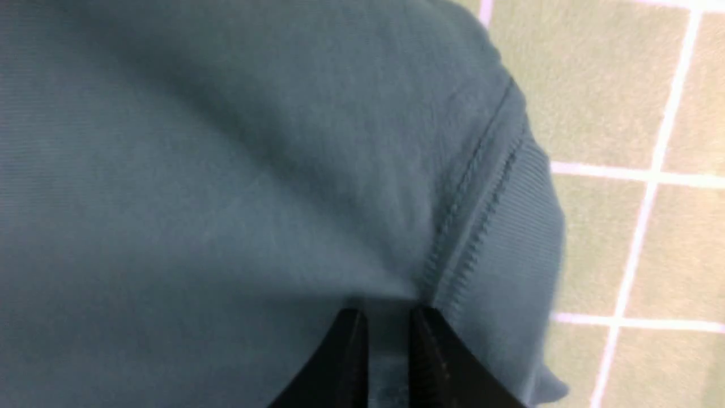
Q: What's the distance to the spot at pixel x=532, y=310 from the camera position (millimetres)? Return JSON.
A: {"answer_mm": 120}
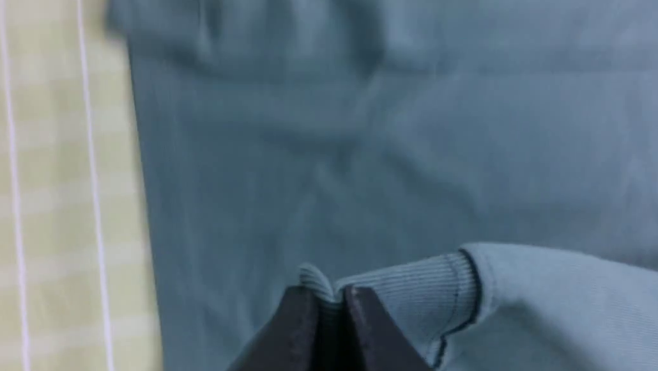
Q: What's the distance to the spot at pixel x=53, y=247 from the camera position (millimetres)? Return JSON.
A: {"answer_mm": 321}
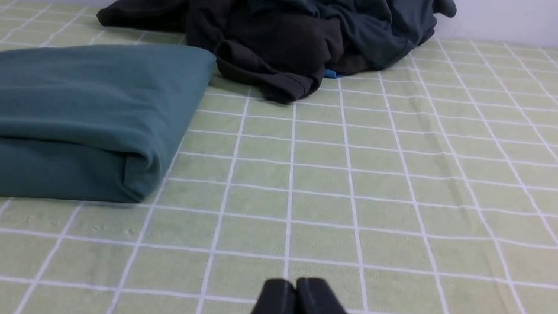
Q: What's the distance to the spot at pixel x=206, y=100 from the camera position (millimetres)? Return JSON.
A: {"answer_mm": 521}
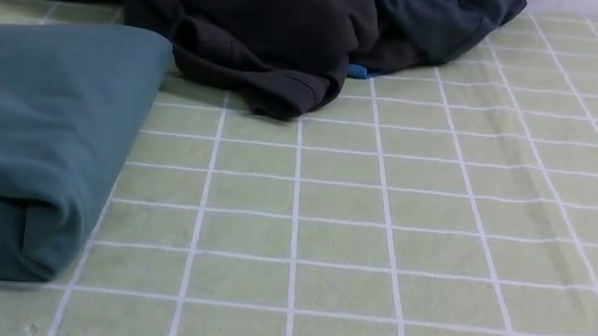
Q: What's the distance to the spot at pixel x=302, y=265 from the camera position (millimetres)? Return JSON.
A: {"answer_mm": 395}
